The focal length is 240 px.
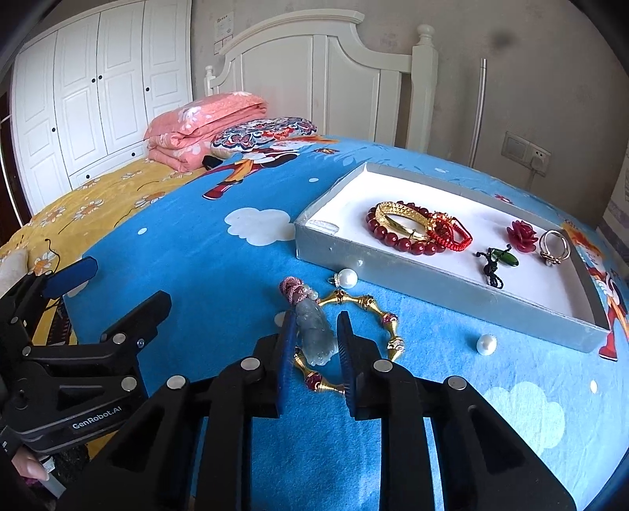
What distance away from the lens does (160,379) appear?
0.112 meters

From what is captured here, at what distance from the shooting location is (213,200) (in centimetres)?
28.3

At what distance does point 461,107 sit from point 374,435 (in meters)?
0.898

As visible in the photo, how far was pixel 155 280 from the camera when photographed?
175mm

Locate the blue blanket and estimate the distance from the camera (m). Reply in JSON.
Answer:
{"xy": [196, 255], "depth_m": 0.200}

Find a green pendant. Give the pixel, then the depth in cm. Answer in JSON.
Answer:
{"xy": [507, 257], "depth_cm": 18.0}

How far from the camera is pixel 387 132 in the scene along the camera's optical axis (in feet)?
2.576

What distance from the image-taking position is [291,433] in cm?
9.6

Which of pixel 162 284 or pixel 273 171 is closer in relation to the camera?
pixel 162 284

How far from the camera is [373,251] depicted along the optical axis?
6.05 inches

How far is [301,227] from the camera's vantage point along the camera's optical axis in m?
0.171

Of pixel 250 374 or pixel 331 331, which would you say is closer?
pixel 250 374

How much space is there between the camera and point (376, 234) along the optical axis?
0.680 ft

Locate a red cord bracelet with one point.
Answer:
(446, 234)

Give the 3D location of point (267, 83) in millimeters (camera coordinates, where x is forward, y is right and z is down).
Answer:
(1007, -255, -919)

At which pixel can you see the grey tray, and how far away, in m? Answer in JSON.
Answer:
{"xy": [432, 282], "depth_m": 0.145}

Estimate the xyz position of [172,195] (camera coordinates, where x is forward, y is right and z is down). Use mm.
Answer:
(308, -215, -96)

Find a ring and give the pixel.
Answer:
(554, 245)

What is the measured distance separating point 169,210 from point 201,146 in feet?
2.689

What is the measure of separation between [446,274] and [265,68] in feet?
4.412

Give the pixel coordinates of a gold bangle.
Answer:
(396, 217)

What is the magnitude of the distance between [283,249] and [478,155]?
2.621 ft

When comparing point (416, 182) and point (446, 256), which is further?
point (416, 182)
